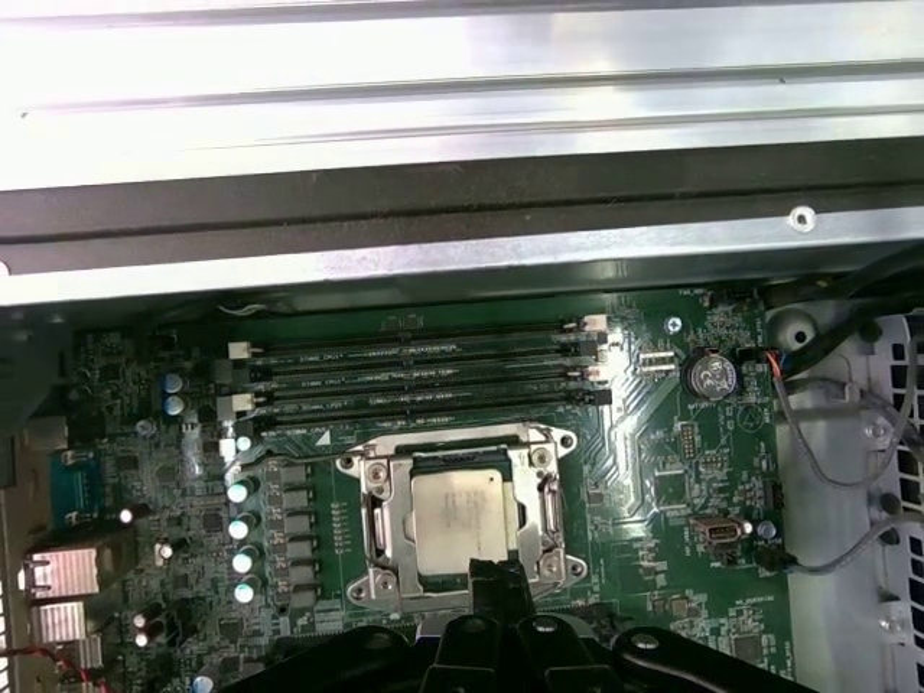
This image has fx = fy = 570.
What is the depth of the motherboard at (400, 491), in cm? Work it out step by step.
True size ≈ 30.3 cm
Opposite edges: (53, 501), (777, 481)
Apparent size = √((777 − 53)² + (501 − 481)²) = 724 px
Distance from the camera = focal length × true size / apparent size = 570 × 30.3 / 724 = 23.9 cm
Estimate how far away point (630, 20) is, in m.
0.27
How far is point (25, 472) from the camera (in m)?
0.21
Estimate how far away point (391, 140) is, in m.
0.26
